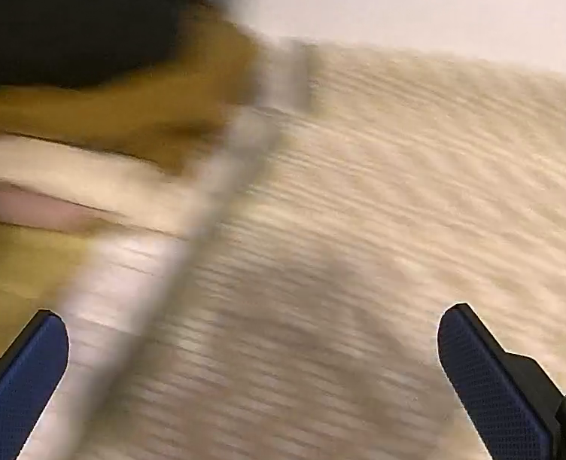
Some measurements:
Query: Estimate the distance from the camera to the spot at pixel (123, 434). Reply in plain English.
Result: That's 17.6 centimeters.
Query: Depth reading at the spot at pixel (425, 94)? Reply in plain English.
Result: Somewhere near 38.0 centimeters.
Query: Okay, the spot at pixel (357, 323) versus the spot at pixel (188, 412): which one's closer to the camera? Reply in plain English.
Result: The spot at pixel (188, 412).
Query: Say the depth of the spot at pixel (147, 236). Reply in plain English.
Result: It's roughly 27.8 centimeters from the lens.
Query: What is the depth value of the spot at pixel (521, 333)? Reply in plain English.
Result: Close to 20.9 centimeters.
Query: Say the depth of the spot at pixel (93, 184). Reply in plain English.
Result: I'd say 25.2 centimeters.
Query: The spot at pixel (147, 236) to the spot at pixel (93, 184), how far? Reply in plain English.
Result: 4.8 centimeters
